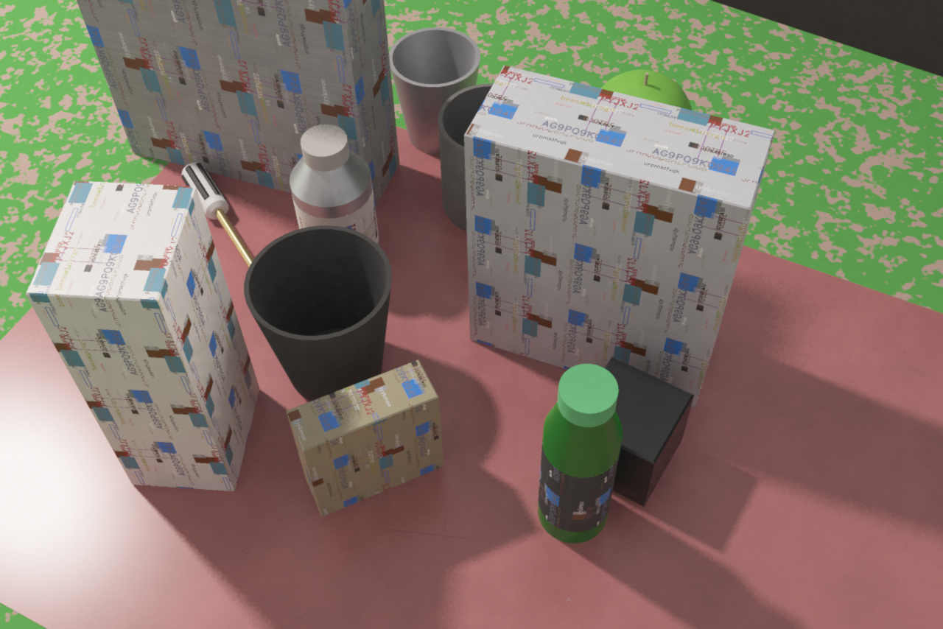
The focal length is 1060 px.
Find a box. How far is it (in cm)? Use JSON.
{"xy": [149, 331], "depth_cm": 52.2}
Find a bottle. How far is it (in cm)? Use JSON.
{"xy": [580, 455], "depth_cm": 55.0}
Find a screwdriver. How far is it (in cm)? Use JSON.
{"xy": [214, 204], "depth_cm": 77.7}
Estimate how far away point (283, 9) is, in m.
0.664
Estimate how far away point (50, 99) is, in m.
0.877
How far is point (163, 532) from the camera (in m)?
0.637
